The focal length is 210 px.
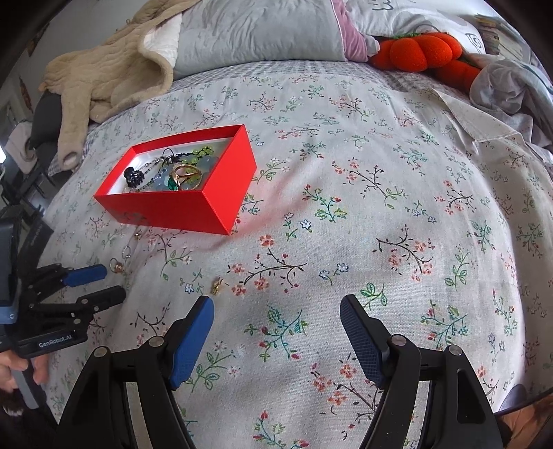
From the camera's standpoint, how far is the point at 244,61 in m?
0.511

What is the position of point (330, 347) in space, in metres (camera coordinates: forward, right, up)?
(0.128, 0.036, -0.070)

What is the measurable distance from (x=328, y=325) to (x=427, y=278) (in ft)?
0.289

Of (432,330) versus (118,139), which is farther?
(118,139)

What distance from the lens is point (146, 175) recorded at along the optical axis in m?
0.210

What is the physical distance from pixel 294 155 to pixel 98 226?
28.9cm

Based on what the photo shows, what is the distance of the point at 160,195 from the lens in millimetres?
150

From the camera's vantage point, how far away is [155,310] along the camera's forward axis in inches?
6.06

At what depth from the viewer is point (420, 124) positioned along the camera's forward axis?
26.2cm

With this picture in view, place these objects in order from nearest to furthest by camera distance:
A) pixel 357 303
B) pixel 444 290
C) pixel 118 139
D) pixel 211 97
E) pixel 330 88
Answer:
pixel 357 303 < pixel 444 290 < pixel 330 88 < pixel 211 97 < pixel 118 139

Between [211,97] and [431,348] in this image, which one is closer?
[431,348]

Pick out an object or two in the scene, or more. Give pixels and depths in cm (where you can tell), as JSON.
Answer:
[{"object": "beige blanket", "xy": [103, 69]}, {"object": "gold stud", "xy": [217, 286], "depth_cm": 16.0}]

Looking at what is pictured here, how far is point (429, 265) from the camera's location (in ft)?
0.461

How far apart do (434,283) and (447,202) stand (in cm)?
9.8

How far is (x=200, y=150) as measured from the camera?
197 mm

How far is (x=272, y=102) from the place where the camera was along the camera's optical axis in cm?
33.0

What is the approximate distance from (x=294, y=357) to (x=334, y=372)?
0.028 metres

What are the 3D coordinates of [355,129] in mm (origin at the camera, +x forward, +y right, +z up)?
(270, 116, 171)
